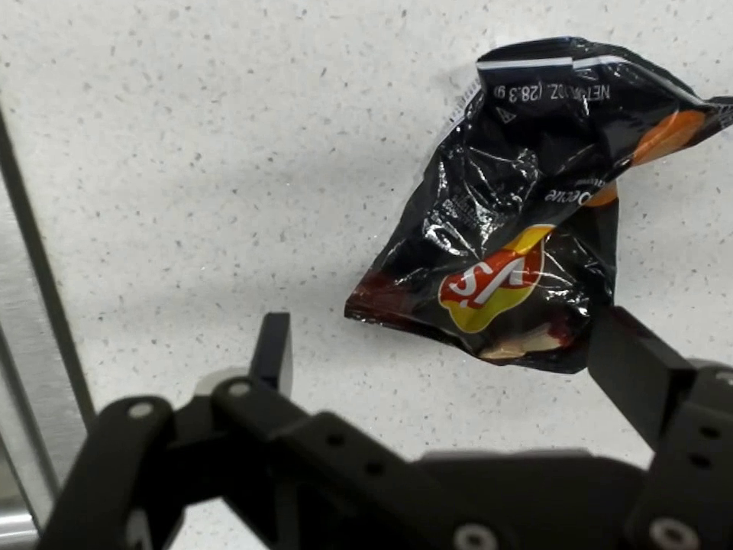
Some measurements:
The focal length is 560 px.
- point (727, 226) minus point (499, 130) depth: 6.6cm
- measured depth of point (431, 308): 24.4cm
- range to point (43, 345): 25.8cm
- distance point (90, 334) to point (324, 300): 11.5cm
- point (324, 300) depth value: 27.8cm
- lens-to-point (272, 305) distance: 27.4cm
